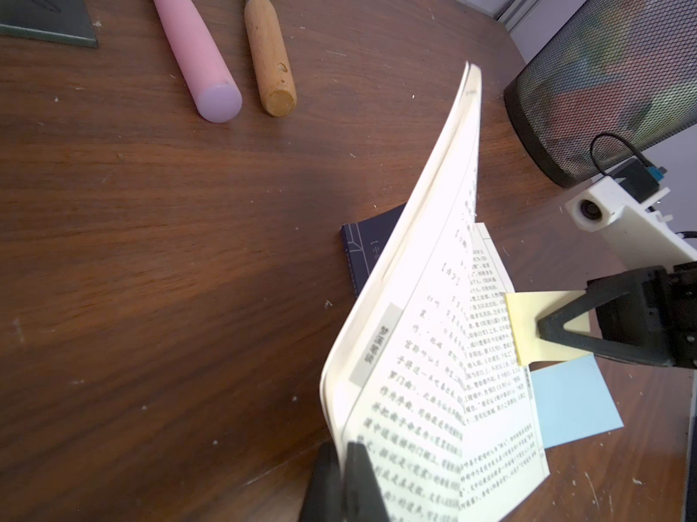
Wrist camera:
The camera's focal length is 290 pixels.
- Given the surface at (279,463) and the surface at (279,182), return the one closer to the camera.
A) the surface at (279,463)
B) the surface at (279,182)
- A
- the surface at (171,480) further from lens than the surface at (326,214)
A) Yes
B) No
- B
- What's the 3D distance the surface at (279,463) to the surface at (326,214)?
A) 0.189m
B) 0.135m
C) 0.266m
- B
